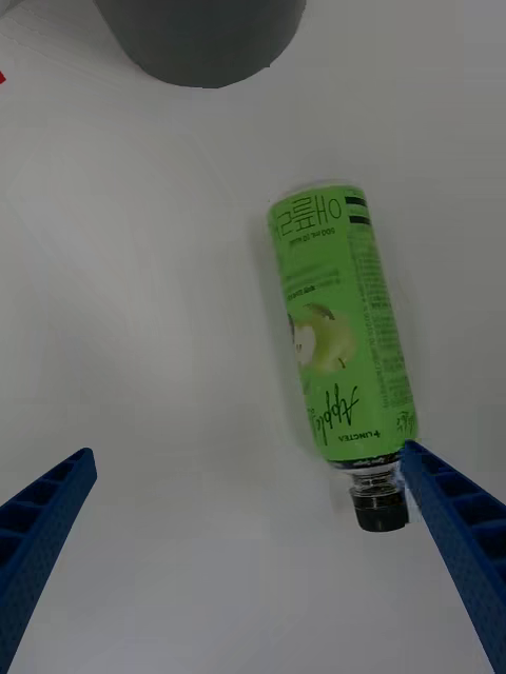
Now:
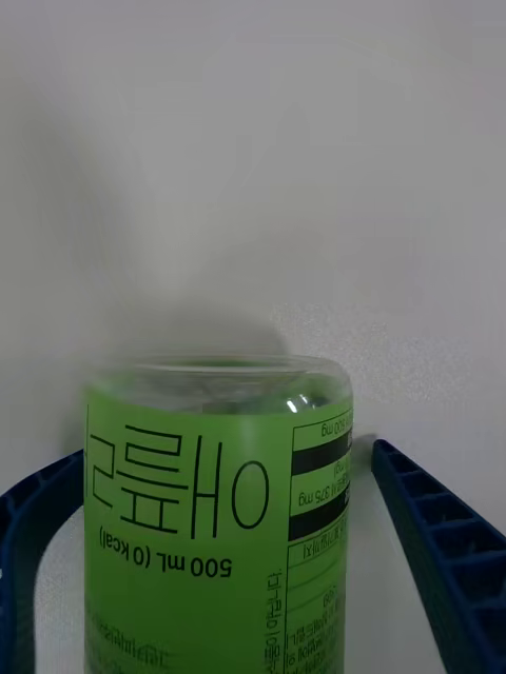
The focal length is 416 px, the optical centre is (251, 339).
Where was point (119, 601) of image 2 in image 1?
[301, 258]
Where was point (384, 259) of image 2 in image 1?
[372, 164]
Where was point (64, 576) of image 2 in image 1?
[264, 327]
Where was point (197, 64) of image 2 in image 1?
[273, 110]
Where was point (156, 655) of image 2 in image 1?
[317, 266]
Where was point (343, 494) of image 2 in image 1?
[368, 220]
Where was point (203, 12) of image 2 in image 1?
[271, 90]
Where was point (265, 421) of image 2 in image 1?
[334, 188]
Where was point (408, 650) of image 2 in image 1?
[433, 334]
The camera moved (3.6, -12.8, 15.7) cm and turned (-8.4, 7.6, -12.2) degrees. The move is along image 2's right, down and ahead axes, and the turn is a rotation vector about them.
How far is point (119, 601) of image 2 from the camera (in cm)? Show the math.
Same point in image 1: (301, 258)
Lens distortion: small
Corrected for the turn = (301, 258) rotated by (8.4, -7.6, 12.2) degrees = (270, 201)
Shift in y = 201 − 601 = -400 px
Pixels from centre = 201 − 339 = -138 px
Depth = (focal length × move down − pixels from centre × move ahead) / shift = (416 × (-12.8) − (-138) × 15.7) / (-400) = (-5324.8 − (-2166.6)) / (-400) = -3158.2 / (-400) = 7.9 cm
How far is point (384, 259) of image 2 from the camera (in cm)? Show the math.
Same point in image 1: (372, 164)
Lens distortion: small
Corrected for the turn = (372, 164) rotated by (8.4, -7.6, 12.2) degrees = (362, 121)
Shift in y = 121 − 259 = -138 px
Pixels from centre = 121 − 339 = -218 px
Depth = (focal length × move down − pixels from centre × move ahead) / shift = (416 × (-12.8) − (-218) × 15.7) / (-138) = (-5324.8 − (-3422.6)) / (-138) = -1902.2 / (-138) = 13.8 cm
